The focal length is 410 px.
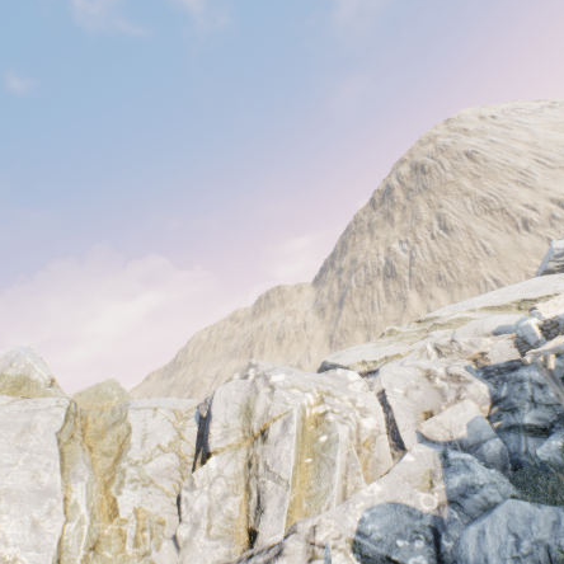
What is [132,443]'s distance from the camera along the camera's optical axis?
16.1m

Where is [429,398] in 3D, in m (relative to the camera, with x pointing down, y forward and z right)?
(4.96, 17.37, 6.39)

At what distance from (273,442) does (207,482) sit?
2587 mm

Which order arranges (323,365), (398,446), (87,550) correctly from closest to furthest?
(87,550)
(398,446)
(323,365)

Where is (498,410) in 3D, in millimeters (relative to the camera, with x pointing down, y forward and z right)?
(5039, 15760, 8530)

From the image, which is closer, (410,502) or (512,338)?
(410,502)

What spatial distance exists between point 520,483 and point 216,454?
1004 cm

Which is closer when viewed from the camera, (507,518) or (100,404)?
(507,518)

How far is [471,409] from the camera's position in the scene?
15.4m

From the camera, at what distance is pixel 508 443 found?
556 inches

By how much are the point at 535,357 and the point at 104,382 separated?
828 inches

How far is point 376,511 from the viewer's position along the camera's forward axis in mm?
11474

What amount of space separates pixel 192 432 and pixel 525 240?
60.6 meters

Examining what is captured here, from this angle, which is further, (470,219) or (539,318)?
(470,219)

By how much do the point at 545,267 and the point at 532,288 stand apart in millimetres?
5637

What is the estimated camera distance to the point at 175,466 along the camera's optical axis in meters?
16.1

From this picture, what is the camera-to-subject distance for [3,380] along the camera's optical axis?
56.2 feet

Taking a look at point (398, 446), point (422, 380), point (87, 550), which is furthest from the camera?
point (422, 380)

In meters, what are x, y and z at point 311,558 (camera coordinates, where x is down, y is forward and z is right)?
(7.11, 10.87, 0.81)

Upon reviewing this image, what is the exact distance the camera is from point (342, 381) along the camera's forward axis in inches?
691

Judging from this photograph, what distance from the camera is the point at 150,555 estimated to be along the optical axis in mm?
12547

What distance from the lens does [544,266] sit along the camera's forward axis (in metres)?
35.4

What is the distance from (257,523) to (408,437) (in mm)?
6091
